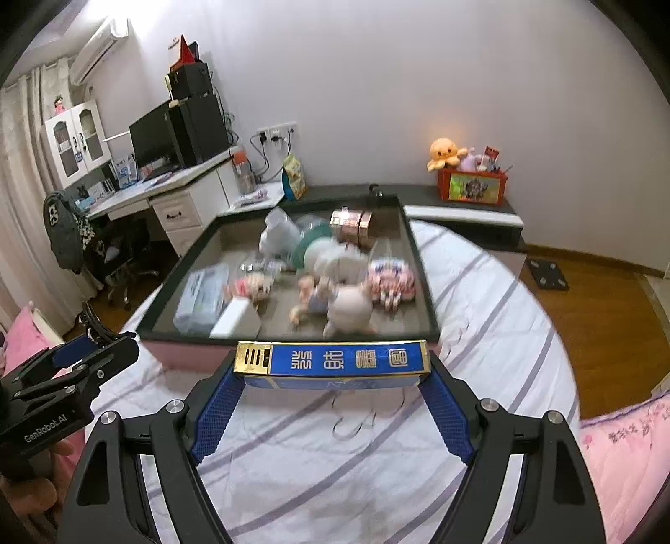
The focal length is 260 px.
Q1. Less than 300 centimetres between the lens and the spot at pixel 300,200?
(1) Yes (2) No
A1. 1

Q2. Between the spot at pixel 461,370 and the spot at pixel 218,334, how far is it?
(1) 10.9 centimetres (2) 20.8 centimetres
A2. 2

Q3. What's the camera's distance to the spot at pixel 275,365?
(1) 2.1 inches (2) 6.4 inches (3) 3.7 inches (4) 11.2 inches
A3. 3

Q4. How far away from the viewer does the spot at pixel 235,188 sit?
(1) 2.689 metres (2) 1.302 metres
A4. 2

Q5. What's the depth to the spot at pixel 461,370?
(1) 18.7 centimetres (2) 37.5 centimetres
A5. 1

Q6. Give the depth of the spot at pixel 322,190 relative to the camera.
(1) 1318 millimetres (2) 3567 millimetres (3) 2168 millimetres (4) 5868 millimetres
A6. 1

